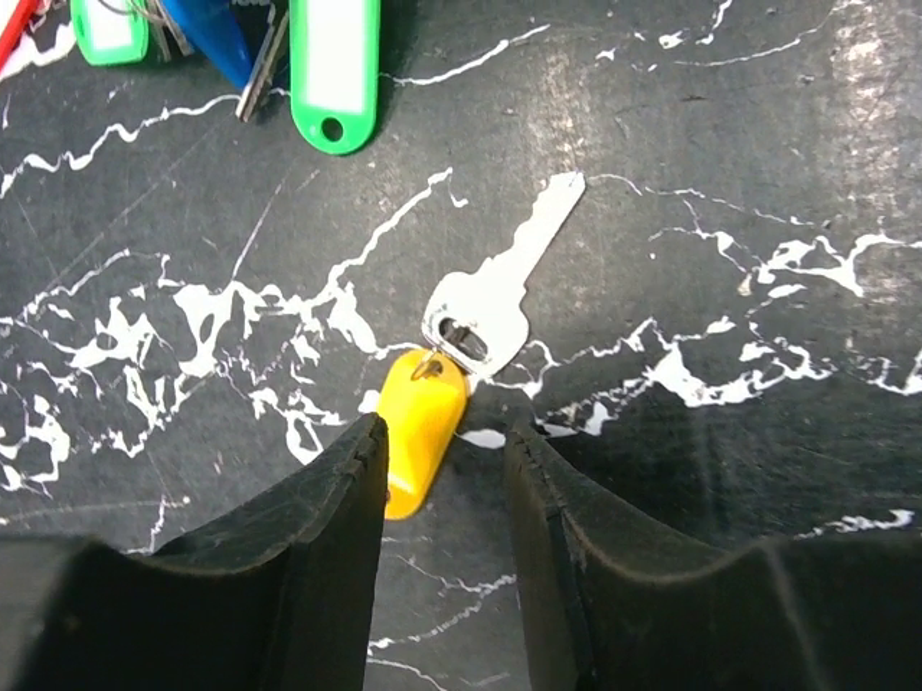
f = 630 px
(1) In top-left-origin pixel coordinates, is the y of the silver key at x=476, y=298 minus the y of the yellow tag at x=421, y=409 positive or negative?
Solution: Negative
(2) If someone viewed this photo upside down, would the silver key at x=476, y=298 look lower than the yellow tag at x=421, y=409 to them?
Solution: Yes
